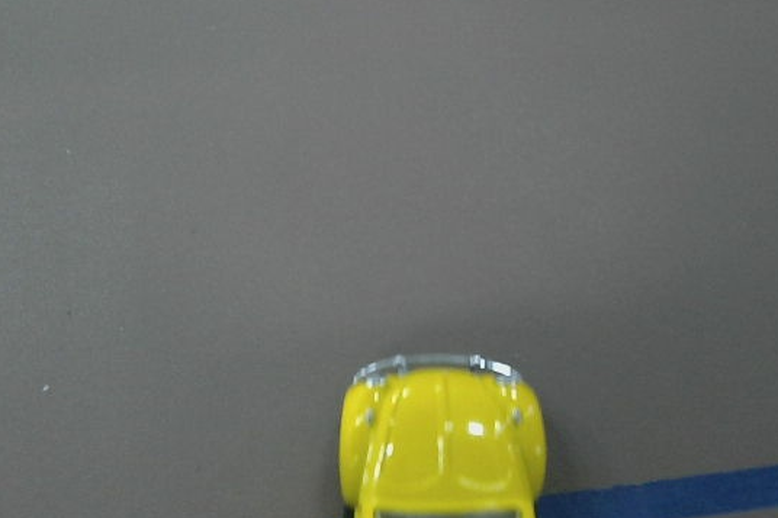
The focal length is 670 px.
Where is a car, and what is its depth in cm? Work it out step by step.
Pixel: (440, 430)
Edges: (344, 500), (537, 495)
Apparent span = √((537 − 344)² + (500 − 495)²) = 193 px
Physical span ≈ 4.1 cm
Depth = focal length × physical span / apparent span = 670 × 4.1 / 193 = 14.2 cm
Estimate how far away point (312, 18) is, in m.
0.22
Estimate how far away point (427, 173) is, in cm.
20.0
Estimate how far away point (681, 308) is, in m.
0.19
